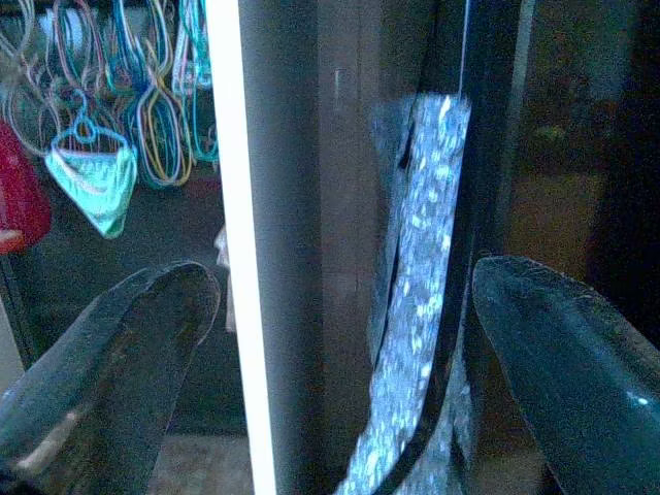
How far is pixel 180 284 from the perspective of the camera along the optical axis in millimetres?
75

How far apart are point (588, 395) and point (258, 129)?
8.63 inches

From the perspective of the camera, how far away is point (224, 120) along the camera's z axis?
0.222 meters

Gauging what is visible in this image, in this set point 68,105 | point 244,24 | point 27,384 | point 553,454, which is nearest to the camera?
point 27,384

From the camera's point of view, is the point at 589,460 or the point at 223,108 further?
the point at 223,108

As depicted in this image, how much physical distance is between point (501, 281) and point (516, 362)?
17mm

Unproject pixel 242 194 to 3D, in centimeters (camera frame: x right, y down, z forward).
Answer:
(-4.8, -2.7, 23.1)

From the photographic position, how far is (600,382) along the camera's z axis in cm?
6.0

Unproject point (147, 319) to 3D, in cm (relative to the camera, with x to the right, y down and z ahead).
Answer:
(-3.1, 1.3, 7.0)

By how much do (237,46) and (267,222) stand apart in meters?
0.103

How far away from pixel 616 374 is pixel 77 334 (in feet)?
0.247

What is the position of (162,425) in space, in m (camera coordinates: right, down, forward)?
(-0.025, 0.027, 0.061)

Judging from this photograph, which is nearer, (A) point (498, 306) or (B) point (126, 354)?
(B) point (126, 354)

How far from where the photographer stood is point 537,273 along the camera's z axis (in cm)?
8.1

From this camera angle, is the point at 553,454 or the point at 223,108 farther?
the point at 223,108

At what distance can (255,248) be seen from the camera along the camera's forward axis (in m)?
0.239

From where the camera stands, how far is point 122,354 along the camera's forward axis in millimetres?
63

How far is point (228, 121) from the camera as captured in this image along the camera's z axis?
22.2cm

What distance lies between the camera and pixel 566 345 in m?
0.067

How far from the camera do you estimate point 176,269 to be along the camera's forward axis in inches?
2.94

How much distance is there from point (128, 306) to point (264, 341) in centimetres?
19.1

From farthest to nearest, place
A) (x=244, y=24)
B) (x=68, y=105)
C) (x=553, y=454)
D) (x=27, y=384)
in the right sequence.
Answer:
(x=68, y=105) > (x=244, y=24) > (x=553, y=454) > (x=27, y=384)
